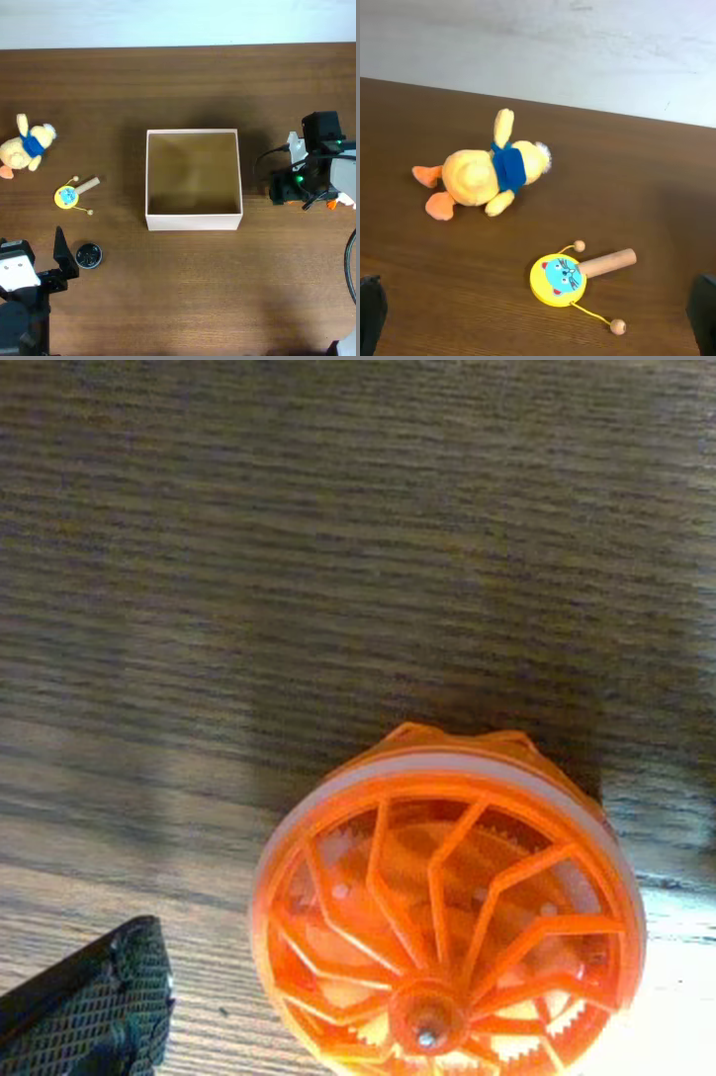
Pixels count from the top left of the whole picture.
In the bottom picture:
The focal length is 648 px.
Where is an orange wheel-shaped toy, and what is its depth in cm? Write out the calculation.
Location: (443, 902)
Edge pixels: (253, 900), (639, 900)
Size in the image = 639 − 253 = 386 px
Real size ≈ 4.9 cm
Distance from the camera = focal length × real size / size in the image = 648 × 4.9 / 386 = 8.2 cm
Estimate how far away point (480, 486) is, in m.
0.089
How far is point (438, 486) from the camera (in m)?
0.090
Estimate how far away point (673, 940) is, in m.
0.105
